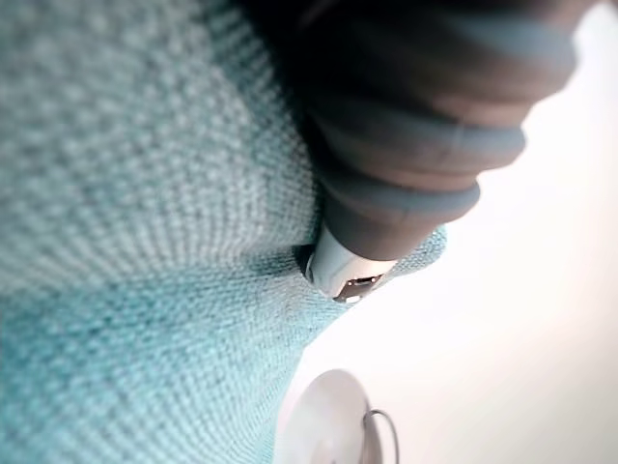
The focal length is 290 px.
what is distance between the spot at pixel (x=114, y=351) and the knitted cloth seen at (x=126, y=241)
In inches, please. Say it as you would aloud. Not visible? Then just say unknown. One inch
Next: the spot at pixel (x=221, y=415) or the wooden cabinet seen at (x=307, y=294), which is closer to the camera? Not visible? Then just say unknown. unknown
